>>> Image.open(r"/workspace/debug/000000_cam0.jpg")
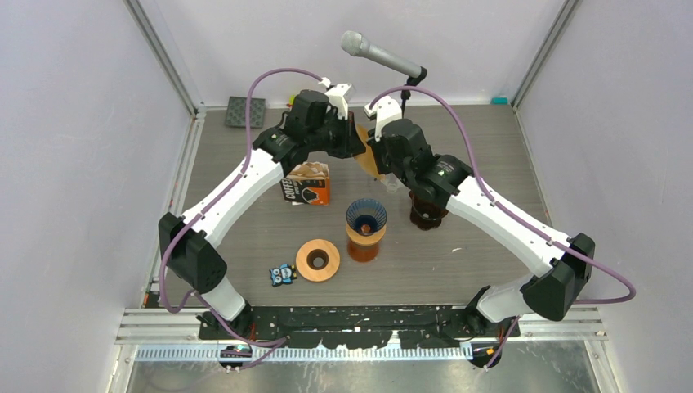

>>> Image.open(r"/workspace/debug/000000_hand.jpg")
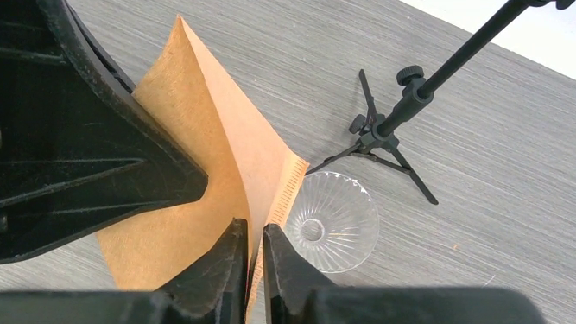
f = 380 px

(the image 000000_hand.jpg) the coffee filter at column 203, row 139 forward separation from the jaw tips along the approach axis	1.9 cm
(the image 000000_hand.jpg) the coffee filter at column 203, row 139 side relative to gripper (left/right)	Left
